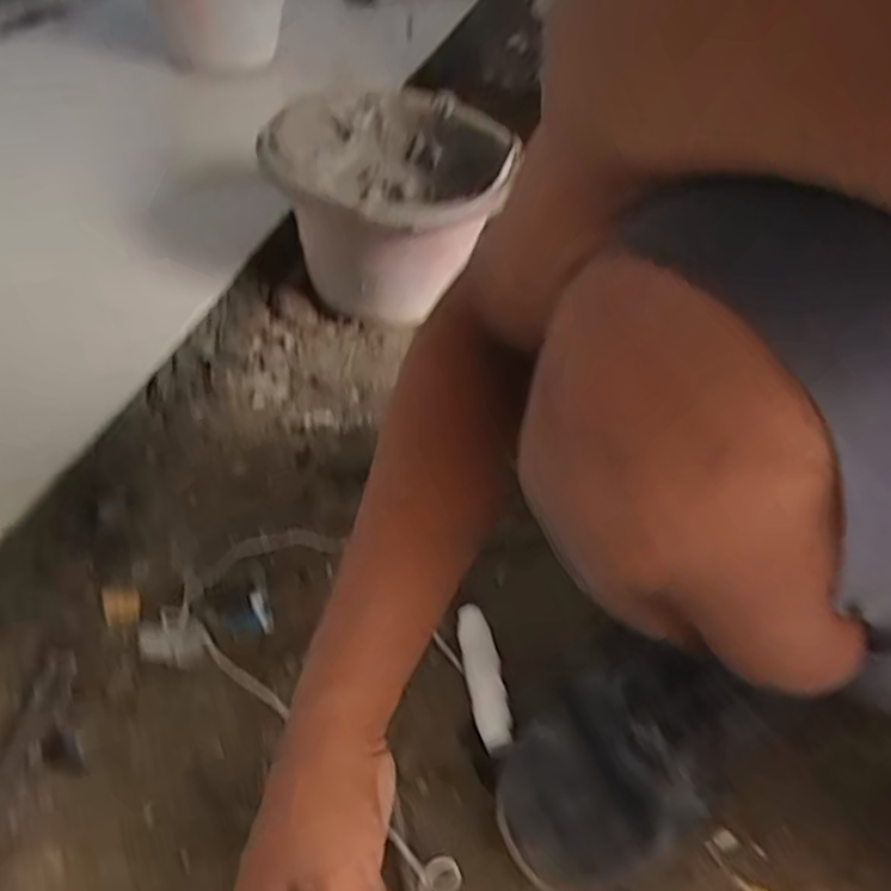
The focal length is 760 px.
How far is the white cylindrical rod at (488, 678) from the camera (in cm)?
51.3
